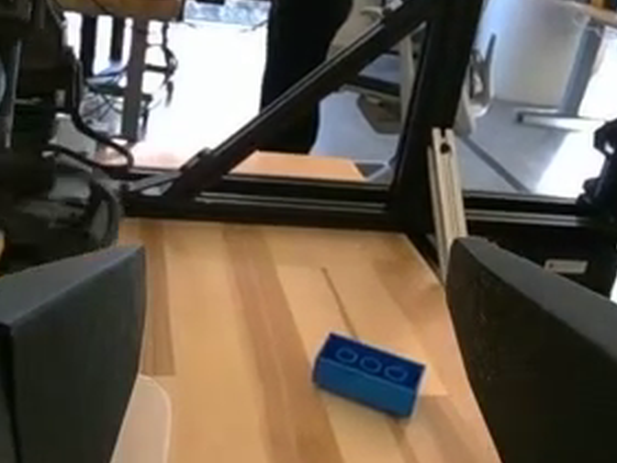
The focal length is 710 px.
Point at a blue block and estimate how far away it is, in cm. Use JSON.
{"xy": [363, 374], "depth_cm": 44.4}
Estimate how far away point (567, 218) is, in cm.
73.5
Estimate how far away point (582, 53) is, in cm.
401.5
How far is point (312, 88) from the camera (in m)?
0.632
